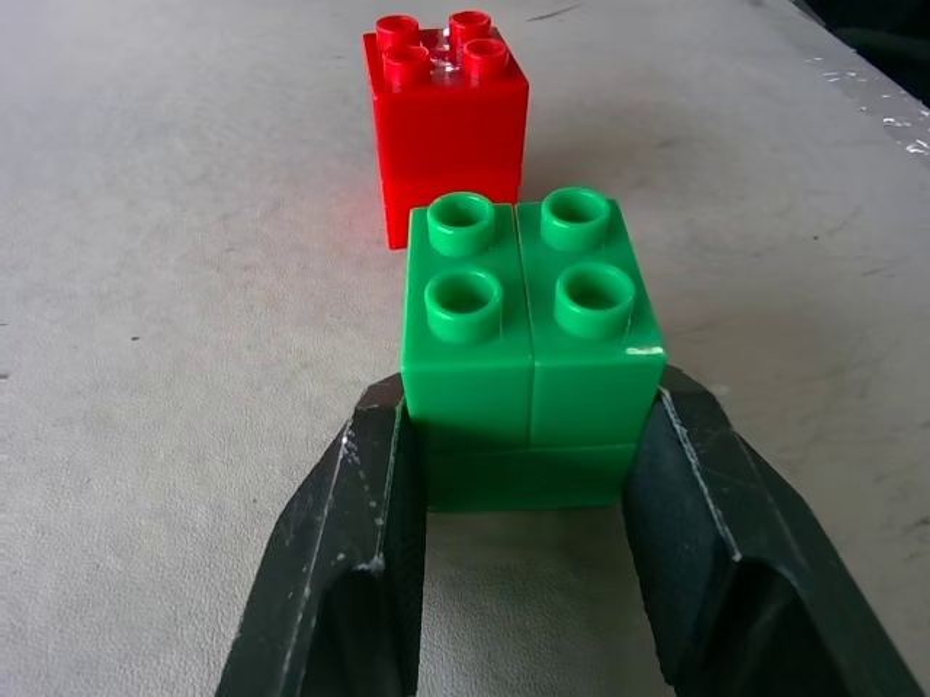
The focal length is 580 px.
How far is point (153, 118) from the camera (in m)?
0.18
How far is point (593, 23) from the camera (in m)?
0.23
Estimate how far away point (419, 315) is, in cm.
7.9
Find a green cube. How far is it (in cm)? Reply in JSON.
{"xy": [467, 349], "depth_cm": 7.3}
